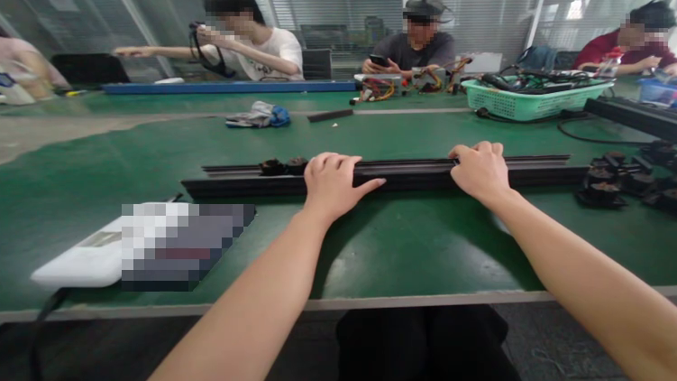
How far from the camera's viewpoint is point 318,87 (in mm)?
1295

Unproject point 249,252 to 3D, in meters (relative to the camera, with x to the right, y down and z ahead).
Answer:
(-0.100, 0.098, 0.370)

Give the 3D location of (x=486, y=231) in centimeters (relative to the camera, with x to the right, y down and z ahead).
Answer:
(18.2, 6.9, 31.6)

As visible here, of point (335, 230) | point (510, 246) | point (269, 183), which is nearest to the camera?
point (510, 246)

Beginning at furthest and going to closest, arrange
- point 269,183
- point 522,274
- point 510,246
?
point 269,183, point 510,246, point 522,274

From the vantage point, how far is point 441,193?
1.313 ft

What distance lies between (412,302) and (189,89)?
1567 mm

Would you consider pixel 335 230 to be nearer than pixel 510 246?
No

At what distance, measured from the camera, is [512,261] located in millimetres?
271

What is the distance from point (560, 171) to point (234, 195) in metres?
0.510

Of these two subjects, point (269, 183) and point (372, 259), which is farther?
point (269, 183)

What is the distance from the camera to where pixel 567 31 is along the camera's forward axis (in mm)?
4200

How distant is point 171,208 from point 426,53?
171.5 centimetres

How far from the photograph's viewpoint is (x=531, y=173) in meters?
0.391

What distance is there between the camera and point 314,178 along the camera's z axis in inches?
16.29

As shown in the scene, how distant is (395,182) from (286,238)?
20.2 centimetres

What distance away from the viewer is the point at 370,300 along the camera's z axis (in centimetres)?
26.7

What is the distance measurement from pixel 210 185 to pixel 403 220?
30.1 cm

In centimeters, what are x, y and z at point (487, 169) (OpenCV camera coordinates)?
(18.8, -3.5, 32.4)

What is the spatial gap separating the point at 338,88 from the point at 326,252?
114.1 cm

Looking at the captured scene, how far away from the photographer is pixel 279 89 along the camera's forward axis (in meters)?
1.344

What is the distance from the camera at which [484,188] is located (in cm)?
31.0
